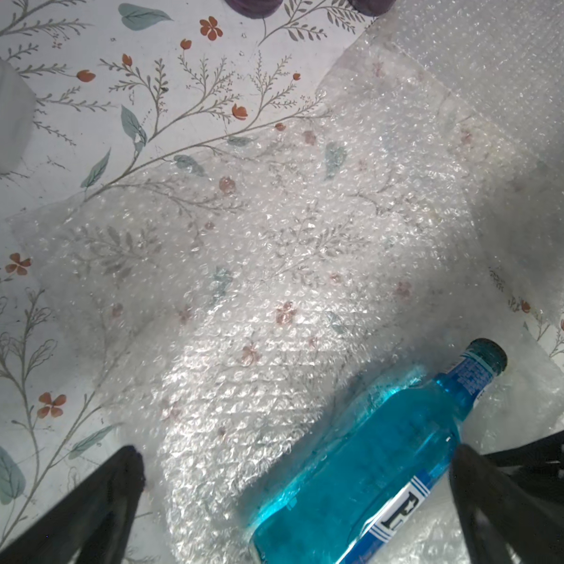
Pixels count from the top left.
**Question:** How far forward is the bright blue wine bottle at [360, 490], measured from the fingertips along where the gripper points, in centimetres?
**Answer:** Still 4.8 cm.

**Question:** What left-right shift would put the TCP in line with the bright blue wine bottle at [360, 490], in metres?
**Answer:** Looks like 0.038 m right.

